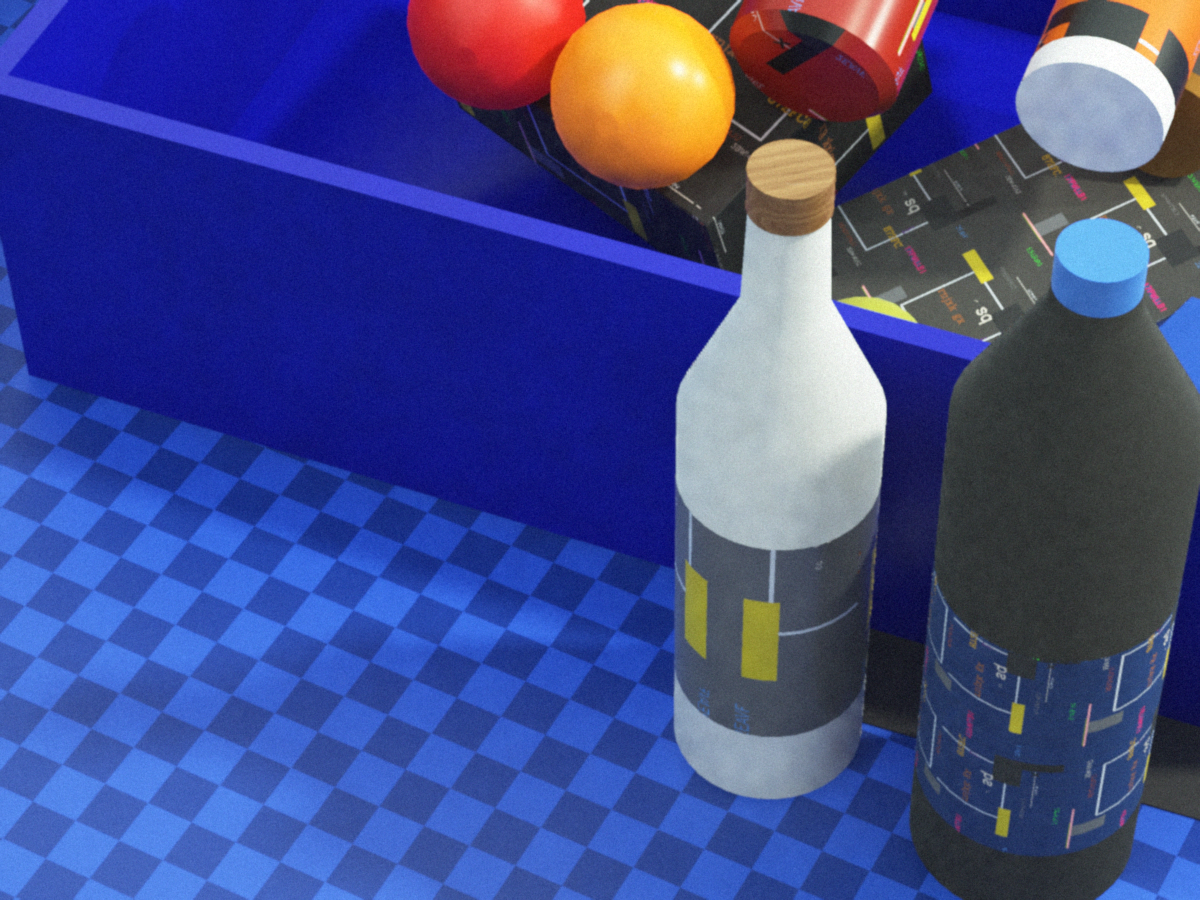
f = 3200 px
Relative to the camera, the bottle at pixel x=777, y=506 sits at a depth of 1.1 metres.
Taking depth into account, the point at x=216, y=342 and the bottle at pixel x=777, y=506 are 0.3 metres apart.
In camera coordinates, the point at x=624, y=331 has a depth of 1.3 metres.
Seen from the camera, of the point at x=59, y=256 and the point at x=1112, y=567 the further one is the point at x=59, y=256.
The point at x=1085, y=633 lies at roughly 1.1 metres from the camera.
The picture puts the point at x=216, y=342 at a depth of 1.4 metres.
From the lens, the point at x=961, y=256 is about 1.4 metres away.
